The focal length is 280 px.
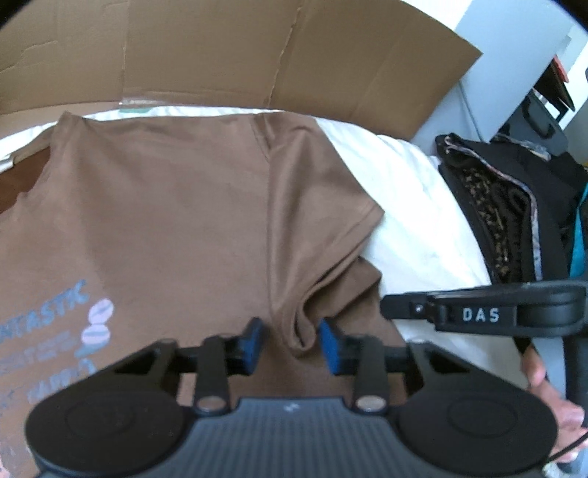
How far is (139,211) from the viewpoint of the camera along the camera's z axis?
173mm

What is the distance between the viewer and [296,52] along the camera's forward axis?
0.26 metres

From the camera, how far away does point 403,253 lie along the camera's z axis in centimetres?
23.7

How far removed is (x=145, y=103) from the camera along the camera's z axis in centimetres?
28.2

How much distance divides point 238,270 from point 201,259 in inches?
1.01

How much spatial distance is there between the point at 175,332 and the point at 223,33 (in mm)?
313

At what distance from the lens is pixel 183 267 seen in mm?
165

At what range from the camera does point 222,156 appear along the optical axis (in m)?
0.23

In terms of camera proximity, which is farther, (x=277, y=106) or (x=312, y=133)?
(x=277, y=106)

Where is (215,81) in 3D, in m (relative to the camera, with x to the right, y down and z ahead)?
(-0.097, -0.220, 0.282)

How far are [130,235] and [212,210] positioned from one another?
64 millimetres

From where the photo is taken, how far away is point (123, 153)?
0.19 m

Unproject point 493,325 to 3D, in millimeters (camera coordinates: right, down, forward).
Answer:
(99, 33, 106)

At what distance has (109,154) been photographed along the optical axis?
186 mm

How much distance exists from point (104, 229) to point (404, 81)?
36.9 cm

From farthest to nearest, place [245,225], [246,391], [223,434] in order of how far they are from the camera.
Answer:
[245,225], [246,391], [223,434]

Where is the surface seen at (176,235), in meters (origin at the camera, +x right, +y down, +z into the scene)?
(-0.080, -0.015, 0.174)

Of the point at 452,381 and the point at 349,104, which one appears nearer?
the point at 452,381

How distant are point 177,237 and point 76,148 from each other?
0.14m

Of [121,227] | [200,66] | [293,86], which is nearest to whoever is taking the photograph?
[121,227]

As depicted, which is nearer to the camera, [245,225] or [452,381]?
[452,381]

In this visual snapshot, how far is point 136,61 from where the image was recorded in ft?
0.77

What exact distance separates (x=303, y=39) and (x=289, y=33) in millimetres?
18
